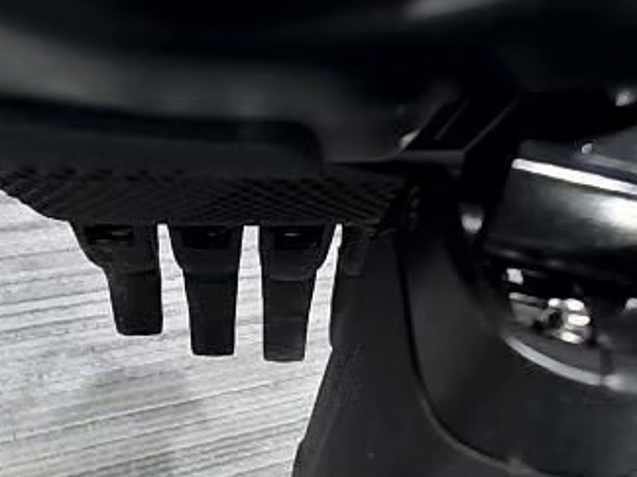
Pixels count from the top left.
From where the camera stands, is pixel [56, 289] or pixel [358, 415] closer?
pixel [358, 415]
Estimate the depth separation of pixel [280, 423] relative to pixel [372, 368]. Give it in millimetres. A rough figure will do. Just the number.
532
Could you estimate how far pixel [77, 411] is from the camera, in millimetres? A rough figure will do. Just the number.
538
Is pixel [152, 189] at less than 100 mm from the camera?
yep
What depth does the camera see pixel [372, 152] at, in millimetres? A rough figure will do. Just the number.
66
